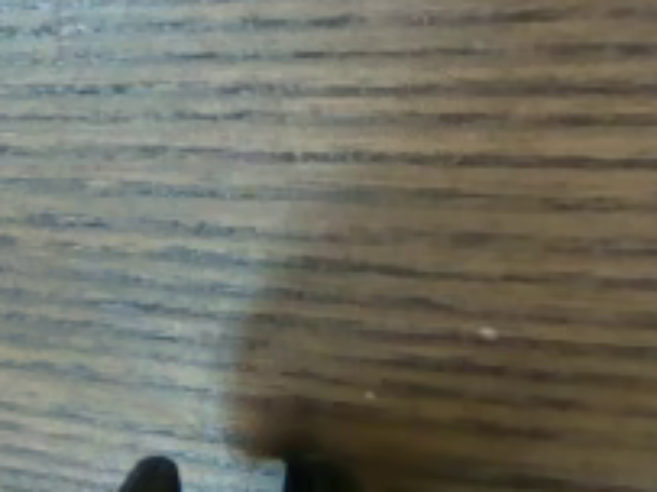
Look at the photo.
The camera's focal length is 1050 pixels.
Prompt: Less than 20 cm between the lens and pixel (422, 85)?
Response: yes

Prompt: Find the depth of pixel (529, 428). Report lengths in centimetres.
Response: ~9.4 cm

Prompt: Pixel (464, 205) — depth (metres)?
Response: ~0.087 m

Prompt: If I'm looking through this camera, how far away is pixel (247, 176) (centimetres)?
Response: ~9.2 cm

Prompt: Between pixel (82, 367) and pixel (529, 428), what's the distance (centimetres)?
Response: ~4.4 cm

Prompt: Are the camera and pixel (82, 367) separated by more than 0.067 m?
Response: yes

